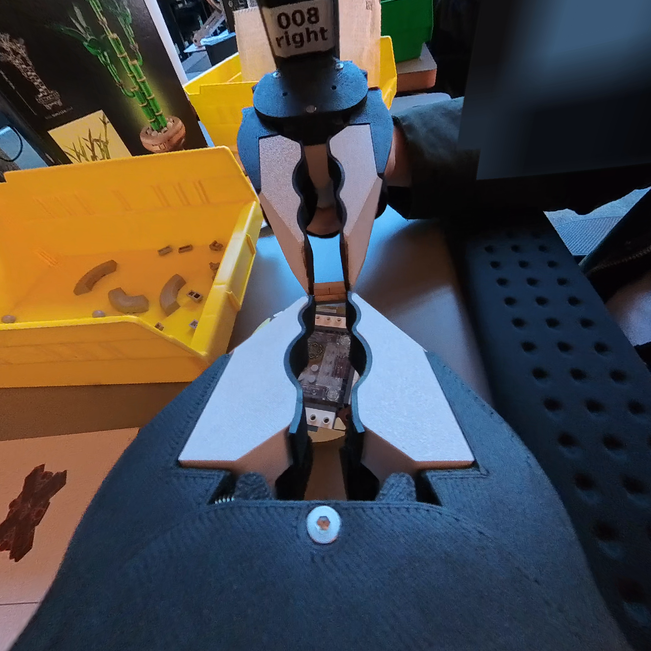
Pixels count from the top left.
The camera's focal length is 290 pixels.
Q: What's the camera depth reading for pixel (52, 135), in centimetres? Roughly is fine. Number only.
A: 33
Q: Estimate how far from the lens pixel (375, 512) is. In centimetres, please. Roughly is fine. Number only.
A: 5
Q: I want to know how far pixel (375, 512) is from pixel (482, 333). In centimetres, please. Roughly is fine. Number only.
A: 21
